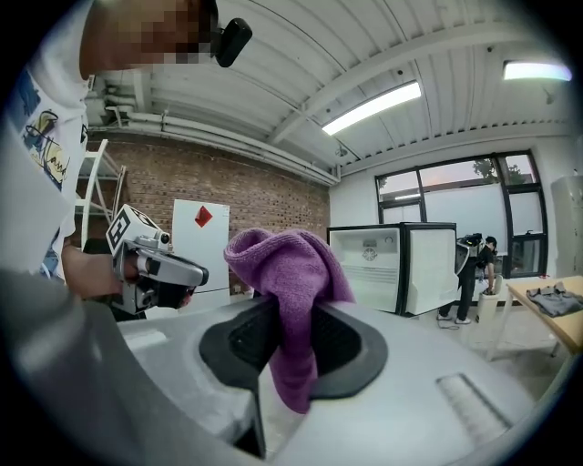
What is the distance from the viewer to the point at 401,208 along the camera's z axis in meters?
2.237

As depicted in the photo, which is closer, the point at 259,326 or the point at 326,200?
the point at 259,326

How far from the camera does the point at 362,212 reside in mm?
2697

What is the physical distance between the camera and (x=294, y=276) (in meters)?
0.091

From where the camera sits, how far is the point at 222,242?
1.178 m

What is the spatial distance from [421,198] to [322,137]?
2.055m

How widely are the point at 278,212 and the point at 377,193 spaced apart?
80.31 inches

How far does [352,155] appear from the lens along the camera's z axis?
2372mm

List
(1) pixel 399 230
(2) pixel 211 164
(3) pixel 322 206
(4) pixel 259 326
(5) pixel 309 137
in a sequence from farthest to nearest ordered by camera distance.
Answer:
(3) pixel 322 206 → (5) pixel 309 137 → (2) pixel 211 164 → (1) pixel 399 230 → (4) pixel 259 326

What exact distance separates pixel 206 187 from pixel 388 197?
3.163 meters

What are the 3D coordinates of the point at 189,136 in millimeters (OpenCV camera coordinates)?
(-1264, -1138, 1220)

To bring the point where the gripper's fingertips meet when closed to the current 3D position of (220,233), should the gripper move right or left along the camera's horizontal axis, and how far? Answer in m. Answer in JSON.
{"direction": "left", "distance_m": 0.670}

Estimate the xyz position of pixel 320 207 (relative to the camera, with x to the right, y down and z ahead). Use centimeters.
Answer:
(56.5, -50.0, 300.8)

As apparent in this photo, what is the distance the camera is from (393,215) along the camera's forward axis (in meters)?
2.359

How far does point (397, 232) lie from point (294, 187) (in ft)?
7.407

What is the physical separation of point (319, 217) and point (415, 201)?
6.413ft

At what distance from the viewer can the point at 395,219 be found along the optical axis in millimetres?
2325

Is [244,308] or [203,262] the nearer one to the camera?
[244,308]

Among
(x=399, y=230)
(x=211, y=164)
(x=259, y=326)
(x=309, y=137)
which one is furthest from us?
(x=309, y=137)

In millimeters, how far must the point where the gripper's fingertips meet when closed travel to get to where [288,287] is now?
21

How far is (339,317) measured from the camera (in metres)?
0.069

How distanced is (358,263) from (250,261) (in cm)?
85.3

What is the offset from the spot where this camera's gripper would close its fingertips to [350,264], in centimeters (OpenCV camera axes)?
(37.0, 17.1, 74.5)

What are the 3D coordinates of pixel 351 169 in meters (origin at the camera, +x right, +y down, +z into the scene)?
(1.207, -1.302, 2.687)

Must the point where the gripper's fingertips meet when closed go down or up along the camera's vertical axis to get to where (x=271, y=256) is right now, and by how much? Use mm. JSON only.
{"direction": "up", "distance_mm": 34}

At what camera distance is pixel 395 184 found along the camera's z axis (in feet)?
7.563

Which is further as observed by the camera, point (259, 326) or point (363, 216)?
point (363, 216)
